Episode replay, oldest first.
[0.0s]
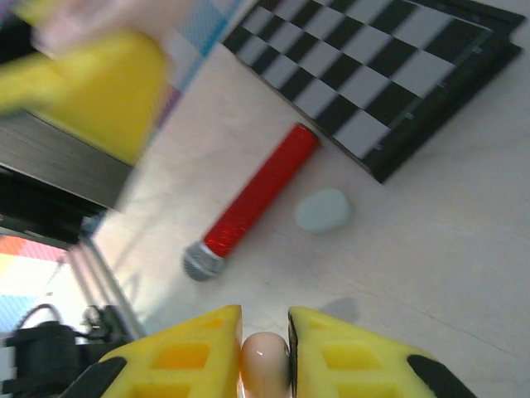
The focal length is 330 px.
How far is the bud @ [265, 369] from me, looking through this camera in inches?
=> I'd estimate 3.4 inches.
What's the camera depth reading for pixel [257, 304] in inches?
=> Maybe 14.8 inches.
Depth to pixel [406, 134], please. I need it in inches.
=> Estimated at 11.8 inches.
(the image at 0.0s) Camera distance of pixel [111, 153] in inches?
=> It's roughly 4.1 inches from the lens.
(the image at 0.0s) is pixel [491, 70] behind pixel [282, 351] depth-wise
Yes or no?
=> yes
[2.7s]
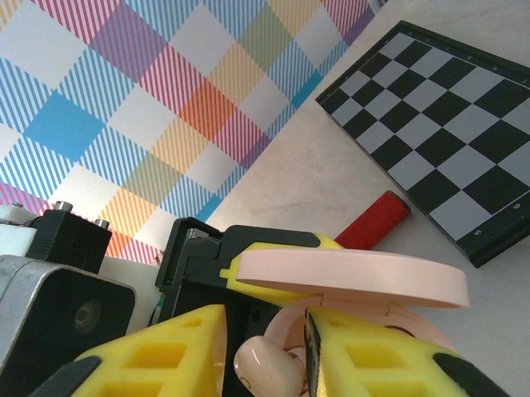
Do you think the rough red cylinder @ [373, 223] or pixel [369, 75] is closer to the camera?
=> The rough red cylinder @ [373, 223] is in front.
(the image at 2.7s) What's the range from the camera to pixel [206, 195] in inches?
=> Estimated at 28.1 inches.
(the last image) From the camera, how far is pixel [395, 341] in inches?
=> Depth: 2.7 inches.
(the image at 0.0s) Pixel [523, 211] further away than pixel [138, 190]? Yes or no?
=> no
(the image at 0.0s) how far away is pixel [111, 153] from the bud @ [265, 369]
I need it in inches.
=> They're about 3.2 inches apart.
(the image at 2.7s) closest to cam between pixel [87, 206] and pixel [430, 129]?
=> Pixel [430, 129] is nearer.
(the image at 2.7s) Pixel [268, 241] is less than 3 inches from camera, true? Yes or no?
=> no
